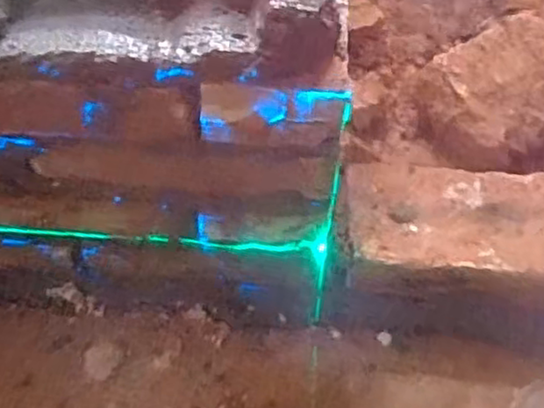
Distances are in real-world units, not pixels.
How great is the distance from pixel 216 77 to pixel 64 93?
0.105 meters

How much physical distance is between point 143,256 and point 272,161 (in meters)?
0.197

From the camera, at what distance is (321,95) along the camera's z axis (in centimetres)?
41.7

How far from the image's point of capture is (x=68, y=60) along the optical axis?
1.343 feet

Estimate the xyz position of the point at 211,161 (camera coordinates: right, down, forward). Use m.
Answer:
(-0.044, -0.032, 0.488)

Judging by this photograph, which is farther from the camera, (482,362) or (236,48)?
(482,362)

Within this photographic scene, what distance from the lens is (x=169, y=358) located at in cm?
63.3

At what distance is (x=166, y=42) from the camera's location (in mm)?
430

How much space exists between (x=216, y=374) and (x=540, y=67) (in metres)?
0.497

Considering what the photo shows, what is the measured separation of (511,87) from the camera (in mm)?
760

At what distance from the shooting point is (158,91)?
427 millimetres

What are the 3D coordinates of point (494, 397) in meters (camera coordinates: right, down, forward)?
(0.191, 0.165, 0.617)

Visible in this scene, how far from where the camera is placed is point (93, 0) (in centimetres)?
45.4

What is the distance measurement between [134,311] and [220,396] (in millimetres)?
119

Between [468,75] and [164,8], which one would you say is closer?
[164,8]

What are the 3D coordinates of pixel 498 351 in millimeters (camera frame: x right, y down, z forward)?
(204, 131, 642)

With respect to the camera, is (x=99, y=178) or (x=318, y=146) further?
(x=99, y=178)

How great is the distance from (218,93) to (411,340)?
34.3cm

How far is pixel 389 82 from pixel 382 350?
33.7 centimetres

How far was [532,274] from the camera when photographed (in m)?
0.598

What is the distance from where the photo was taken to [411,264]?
0.601 m

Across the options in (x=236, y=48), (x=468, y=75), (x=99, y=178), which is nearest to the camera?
(x=236, y=48)

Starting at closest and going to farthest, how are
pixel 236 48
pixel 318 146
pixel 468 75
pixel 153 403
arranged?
pixel 236 48
pixel 318 146
pixel 153 403
pixel 468 75
